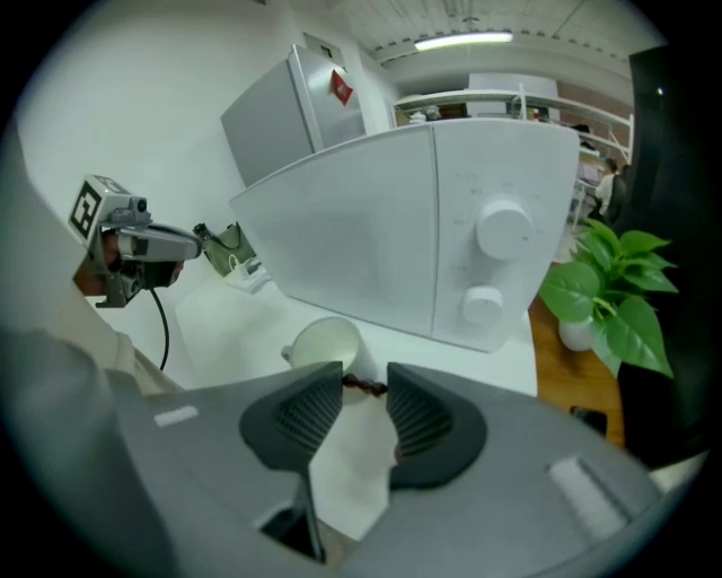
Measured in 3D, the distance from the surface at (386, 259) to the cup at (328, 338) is 10.8 centimeters.
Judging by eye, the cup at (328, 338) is 18.4 centimeters from the camera.
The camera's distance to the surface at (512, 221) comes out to 8.4 centimeters.
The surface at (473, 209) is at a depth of 10.4 centimeters.
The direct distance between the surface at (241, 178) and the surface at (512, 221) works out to 113.0 centimeters.
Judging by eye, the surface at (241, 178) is 73.0 centimeters from the camera.
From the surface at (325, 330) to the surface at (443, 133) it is 21.0 centimeters.
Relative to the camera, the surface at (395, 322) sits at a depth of 24.6 centimeters.
